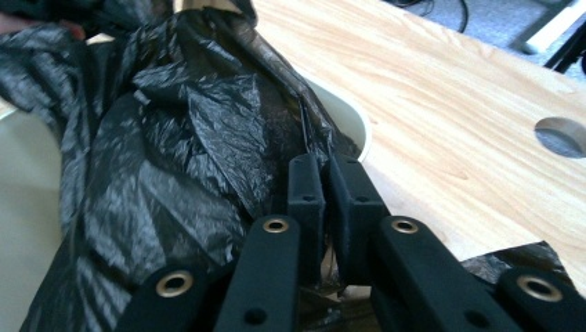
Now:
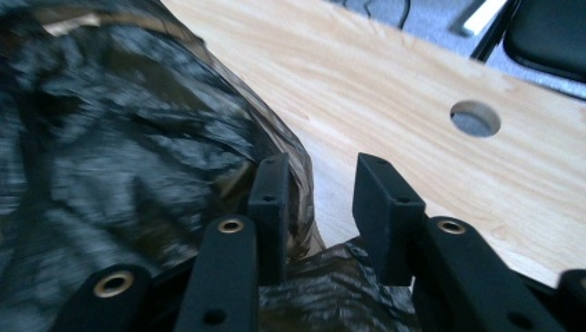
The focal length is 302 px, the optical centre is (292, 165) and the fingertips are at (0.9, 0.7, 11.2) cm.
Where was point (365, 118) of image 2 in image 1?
[438, 128]
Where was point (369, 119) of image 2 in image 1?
[442, 129]
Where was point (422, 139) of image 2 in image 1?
[502, 154]
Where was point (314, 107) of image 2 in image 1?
[384, 113]
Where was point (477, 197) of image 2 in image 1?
[568, 222]
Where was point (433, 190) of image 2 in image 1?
[515, 210]
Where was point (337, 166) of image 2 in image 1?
[408, 176]
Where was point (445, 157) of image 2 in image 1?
[530, 175]
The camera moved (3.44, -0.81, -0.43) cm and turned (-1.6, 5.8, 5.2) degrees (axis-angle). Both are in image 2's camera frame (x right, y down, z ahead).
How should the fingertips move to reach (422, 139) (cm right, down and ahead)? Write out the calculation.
Match in image 1: (502, 154)
Lens distortion: small
Corrected for the turn = (502, 154) rotated by (1.6, -5.8, -5.2) degrees = (458, 130)
Disparity in x = 458 - 422 = 36 px
Pixels from centre = 458 - 292 = 166 px
Depth = (focal length · move right - pixels from centre · move ahead) / disparity = (302 · 3.44 - 166 · (-0.43)) / 36 = (1038.88 - (-71.38)) / 36 = 1110.26 / 36 = 30.8 cm
Right of the camera = (x - centre x) · depth / focal length = (422 - 292) · 30.8 / 302 = 13.3 cm
Down from the camera = (y - centre y) · depth / focal length = (139 - 165) · 30.8 / 302 = -2.7 cm
From the fingertips = (right, down, depth) - fingertips = (13.3, -2.7, 30.8) - (0.9, 0.7, 11.2) = (12.4, -3.4, 19.6) cm
Between the fingers? no
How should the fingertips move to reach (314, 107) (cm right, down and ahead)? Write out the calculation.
Match in image 1: (384, 113)
Lens distortion: small
Corrected for the turn = (384, 113) rotated by (1.6, -5.8, -5.2) degrees = (347, 99)
Disparity in x = 347 - 314 = 33 px
Pixels from centre = 347 - 292 = 55 px
Depth = (focal length · move right - pixels from centre · move ahead) / disparity = (302 · 3.44 - 55 · (-0.43)) / 33 = (1038.88 - (-23.65)) / 33 = 1062.53 / 33 = 32.2 cm
Right of the camera = (x - centre x) · depth / focal length = (314 - 292) · 32.2 / 302 = 2.3 cm
Down from the camera = (y - centre y) · depth / focal length = (107 - 165) · 32.2 / 302 = -6.2 cm
From the fingertips = (right, down, depth) - fingertips = (2.3, -6.2, 32.2) - (0.9, 0.7, 11.2) = (1.4, -6.9, 21.0) cm
Between the fingers? no
